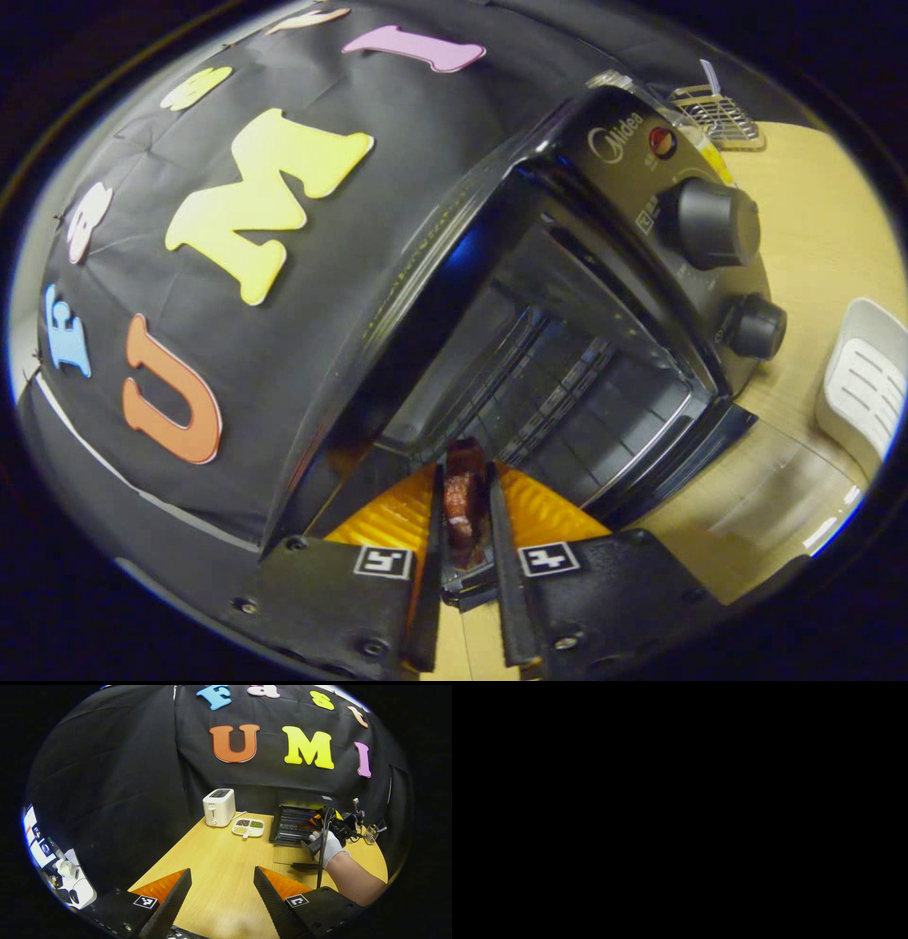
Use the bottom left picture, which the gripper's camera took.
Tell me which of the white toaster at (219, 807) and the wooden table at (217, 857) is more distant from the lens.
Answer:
the white toaster
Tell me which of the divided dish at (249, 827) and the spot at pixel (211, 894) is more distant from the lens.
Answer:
the divided dish at (249, 827)
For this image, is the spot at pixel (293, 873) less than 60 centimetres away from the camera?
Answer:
yes
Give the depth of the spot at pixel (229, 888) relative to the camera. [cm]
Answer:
32.6 centimetres
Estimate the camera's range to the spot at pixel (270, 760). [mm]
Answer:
651 millimetres
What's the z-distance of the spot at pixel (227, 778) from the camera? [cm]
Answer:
76.9 centimetres
